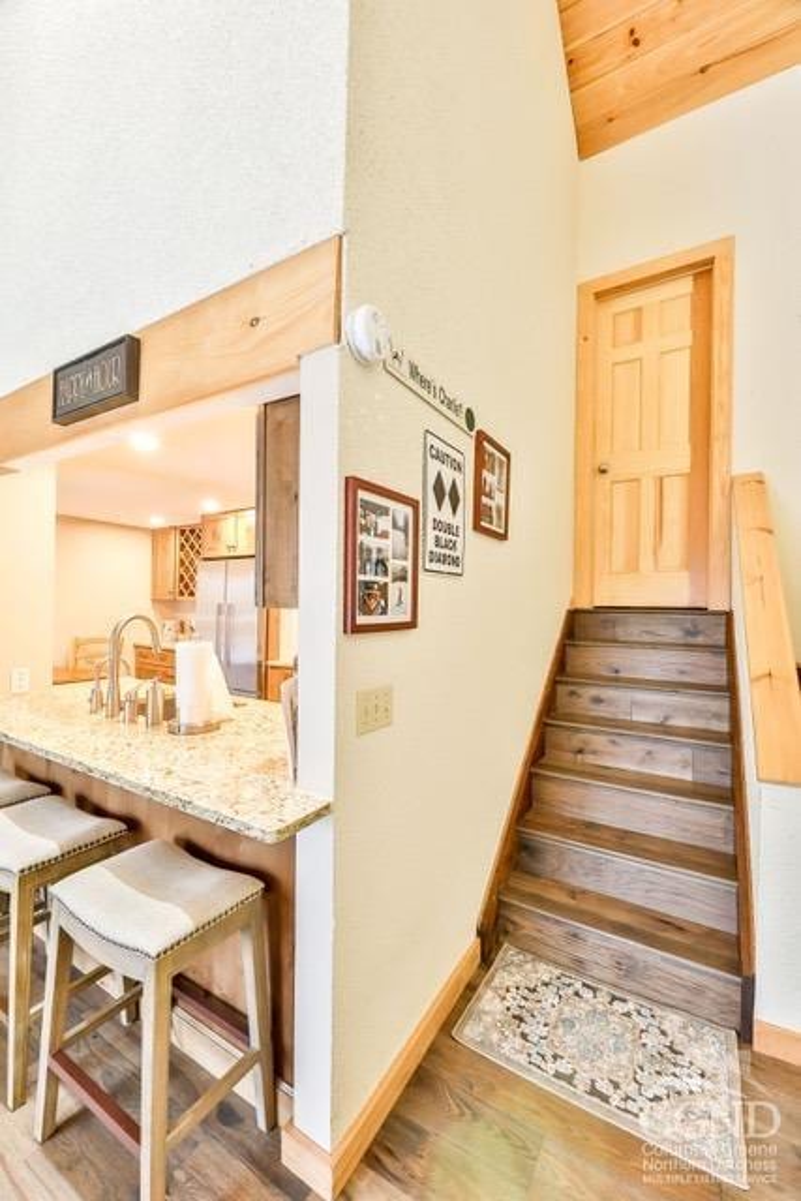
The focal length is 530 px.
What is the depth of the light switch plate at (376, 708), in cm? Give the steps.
Opposite edges: (374, 687), (373, 732)
Real span ≈ 11.3 cm
Span in pixels = √((374 - 373)² + (732 - 687)²) = 45 px
Depth = focal length · real span / span in pixels = 530 · 11.3 / 45 = 133.1 cm
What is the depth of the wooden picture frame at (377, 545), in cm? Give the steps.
Opposite edges: (381, 485), (380, 632)
Real span ≈ 36.4 cm
Span in pixels = √((381 - 380)² + (632 - 485)²) = 147 px
Depth = focal length · real span / span in pixels = 530 · 36.4 / 147 = 131.2 cm
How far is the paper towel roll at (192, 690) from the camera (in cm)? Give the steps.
Opposite edges: (195, 640), (192, 730)
Real span ≈ 31.6 cm
Span in pixels = √((195 - 192)² + (730 - 640)²) = 90 px
Depth = focal length · real span / span in pixels = 530 · 31.6 / 90 = 186.1 cm
